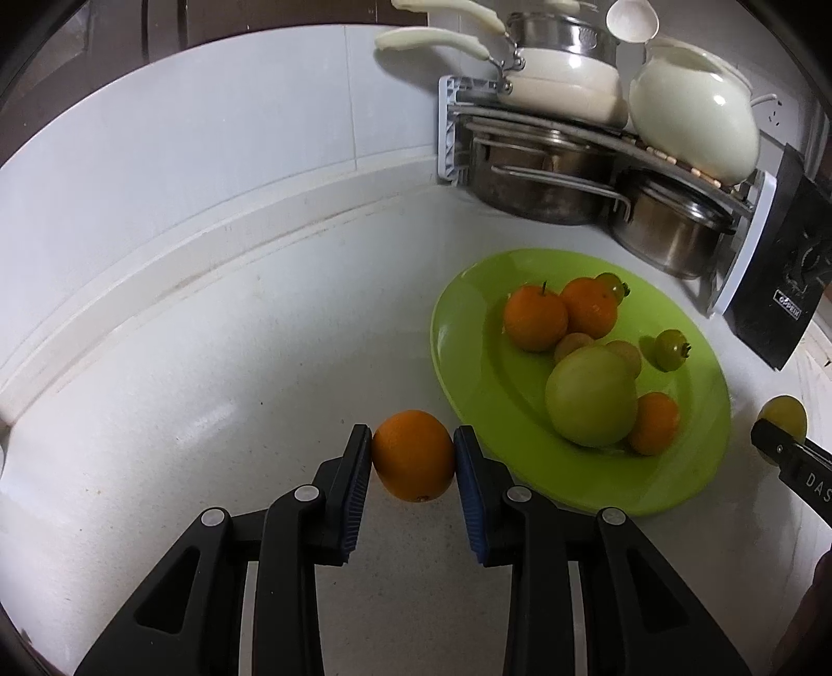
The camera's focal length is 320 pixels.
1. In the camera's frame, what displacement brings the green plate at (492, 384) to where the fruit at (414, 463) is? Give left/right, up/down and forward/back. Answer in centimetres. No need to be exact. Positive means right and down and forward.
[-4, 2, -6]
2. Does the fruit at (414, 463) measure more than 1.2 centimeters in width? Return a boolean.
true
